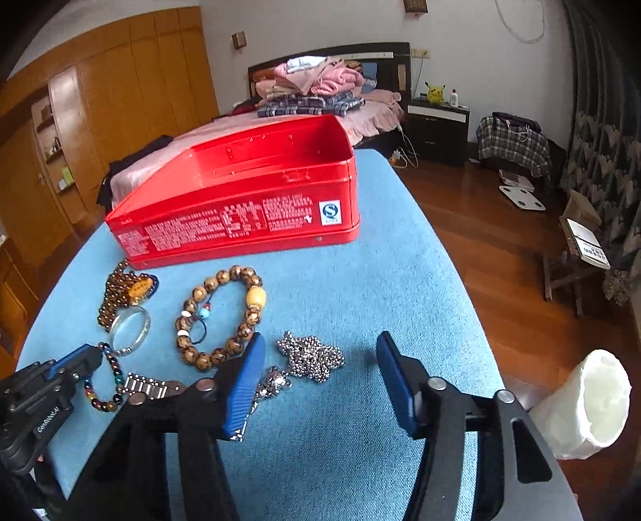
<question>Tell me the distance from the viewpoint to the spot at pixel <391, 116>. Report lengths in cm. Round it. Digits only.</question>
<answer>153</answer>
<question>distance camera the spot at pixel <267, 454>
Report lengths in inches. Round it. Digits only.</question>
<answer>4</answer>
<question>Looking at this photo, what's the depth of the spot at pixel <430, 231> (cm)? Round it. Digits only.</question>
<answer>20</answer>
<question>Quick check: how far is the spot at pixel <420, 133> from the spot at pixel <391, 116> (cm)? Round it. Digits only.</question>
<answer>25</answer>
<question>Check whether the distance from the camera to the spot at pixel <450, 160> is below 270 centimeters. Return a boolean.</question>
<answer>true</answer>
